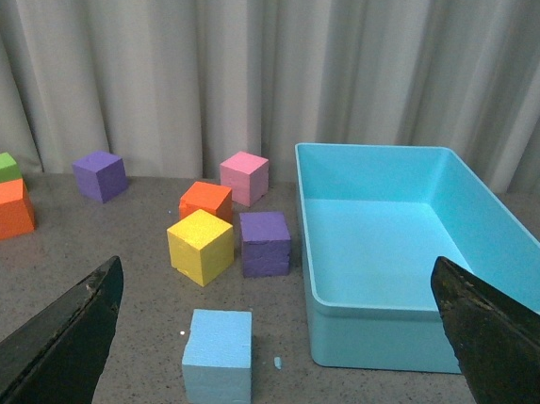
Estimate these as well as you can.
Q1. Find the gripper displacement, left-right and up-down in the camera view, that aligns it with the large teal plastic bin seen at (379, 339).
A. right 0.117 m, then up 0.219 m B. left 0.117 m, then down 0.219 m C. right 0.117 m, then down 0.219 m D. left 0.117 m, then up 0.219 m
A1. C. right 0.117 m, then down 0.219 m

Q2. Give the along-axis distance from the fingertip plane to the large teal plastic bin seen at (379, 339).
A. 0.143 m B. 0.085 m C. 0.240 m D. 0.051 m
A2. A. 0.143 m

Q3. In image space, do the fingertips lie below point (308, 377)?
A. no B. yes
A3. A. no

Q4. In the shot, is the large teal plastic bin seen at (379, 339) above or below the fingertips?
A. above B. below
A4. B. below

